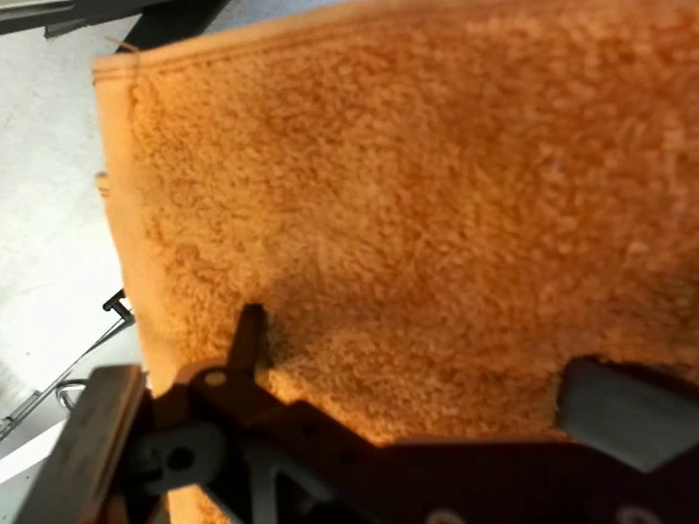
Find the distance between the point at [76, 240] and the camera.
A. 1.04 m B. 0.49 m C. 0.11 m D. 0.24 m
A.
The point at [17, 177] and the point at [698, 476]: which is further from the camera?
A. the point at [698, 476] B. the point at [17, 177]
B.
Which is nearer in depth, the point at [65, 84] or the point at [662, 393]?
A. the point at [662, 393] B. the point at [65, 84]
A.
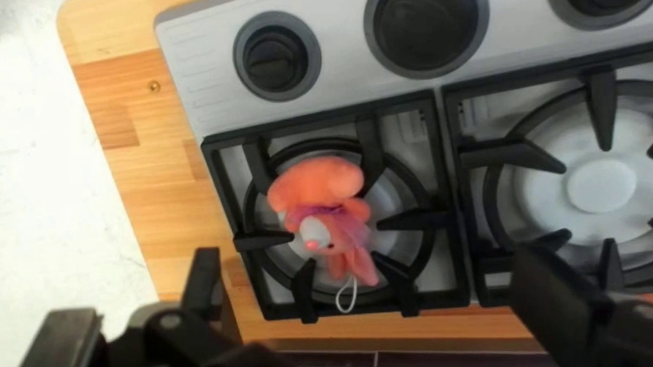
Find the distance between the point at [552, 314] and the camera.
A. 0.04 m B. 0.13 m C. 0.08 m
B.
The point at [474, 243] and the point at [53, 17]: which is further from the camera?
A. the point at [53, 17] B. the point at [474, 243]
A.
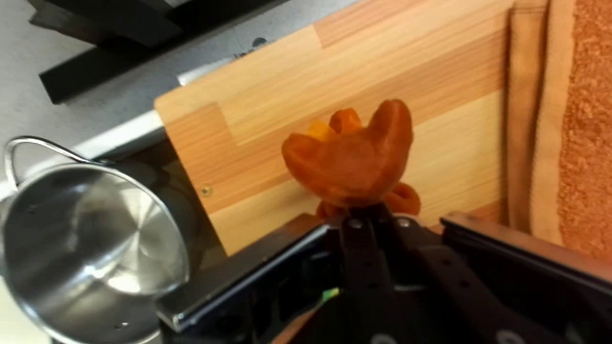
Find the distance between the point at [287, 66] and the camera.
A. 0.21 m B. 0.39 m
A.
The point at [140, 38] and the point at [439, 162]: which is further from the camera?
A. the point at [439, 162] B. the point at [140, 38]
B.
